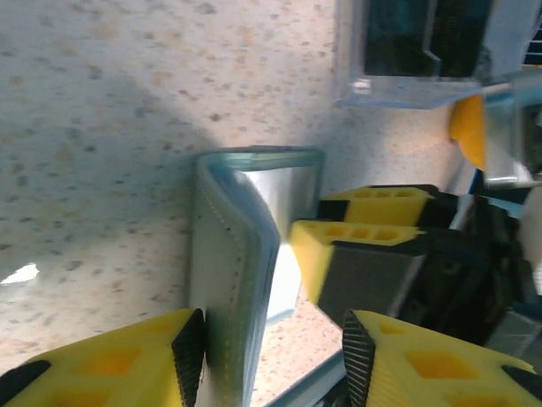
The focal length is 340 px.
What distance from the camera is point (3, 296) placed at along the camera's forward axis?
9.5cm

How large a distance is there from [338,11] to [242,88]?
7.1cm

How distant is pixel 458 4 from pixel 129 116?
0.488ft

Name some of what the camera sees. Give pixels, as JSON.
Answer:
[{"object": "clear plastic box", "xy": [420, 42]}]

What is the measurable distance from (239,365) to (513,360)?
0.06 metres

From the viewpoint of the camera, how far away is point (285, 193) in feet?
0.58

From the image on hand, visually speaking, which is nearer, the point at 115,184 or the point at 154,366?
the point at 154,366

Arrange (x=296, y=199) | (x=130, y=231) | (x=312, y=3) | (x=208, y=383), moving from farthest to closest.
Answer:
(x=296, y=199) > (x=312, y=3) > (x=130, y=231) > (x=208, y=383)

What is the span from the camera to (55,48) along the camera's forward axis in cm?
8.6

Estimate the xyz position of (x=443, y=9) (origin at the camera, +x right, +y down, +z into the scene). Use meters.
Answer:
(0.078, -0.088, 0.153)

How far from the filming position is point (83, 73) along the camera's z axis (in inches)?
3.66

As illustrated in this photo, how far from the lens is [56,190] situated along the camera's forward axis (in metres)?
0.10

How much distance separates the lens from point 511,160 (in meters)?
0.12

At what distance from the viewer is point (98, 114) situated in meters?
0.10

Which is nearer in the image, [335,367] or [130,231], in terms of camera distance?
[130,231]

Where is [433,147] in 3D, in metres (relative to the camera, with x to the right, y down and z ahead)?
(0.165, -0.057, 0.347)

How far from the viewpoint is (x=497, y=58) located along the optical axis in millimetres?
192

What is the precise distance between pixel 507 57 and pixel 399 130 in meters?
0.09
